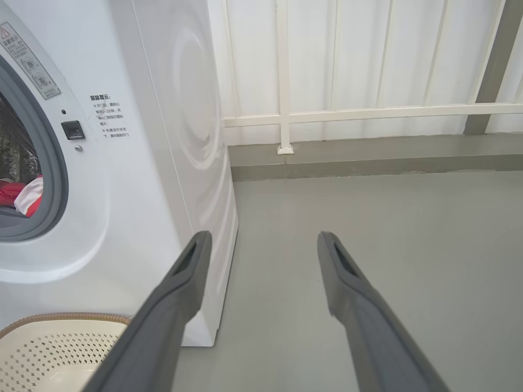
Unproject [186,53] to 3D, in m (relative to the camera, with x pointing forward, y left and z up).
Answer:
(0.446, 0.122, 0.230)

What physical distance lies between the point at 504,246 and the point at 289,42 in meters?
1.038

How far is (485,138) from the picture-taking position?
1263mm

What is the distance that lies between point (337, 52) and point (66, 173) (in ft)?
3.669

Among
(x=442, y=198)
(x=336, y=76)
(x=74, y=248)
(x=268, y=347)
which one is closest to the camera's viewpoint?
(x=74, y=248)

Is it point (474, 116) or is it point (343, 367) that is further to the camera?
point (474, 116)

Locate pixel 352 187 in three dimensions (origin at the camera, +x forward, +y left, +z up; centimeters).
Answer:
(109.9, -36.8, 3.1)

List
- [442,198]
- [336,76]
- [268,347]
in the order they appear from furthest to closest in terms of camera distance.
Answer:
1. [336,76]
2. [442,198]
3. [268,347]

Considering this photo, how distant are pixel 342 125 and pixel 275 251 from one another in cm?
82.0

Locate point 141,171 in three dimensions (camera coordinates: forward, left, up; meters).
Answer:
(0.324, 0.145, 0.029)

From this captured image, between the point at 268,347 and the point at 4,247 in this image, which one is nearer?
the point at 4,247

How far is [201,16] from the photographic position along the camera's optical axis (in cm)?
53.8

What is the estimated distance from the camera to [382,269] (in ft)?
2.302

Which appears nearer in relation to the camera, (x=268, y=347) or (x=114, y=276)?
(x=114, y=276)

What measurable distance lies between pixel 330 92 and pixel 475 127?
0.722 meters

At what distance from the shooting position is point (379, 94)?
1182 mm

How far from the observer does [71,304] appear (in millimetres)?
462

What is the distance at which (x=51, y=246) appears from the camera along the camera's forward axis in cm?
41.7

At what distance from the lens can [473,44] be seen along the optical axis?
43.41 inches

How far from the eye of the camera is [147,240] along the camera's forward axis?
37.7 centimetres

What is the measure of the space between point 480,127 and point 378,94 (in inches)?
21.60

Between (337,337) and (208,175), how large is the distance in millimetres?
436

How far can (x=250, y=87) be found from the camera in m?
1.221
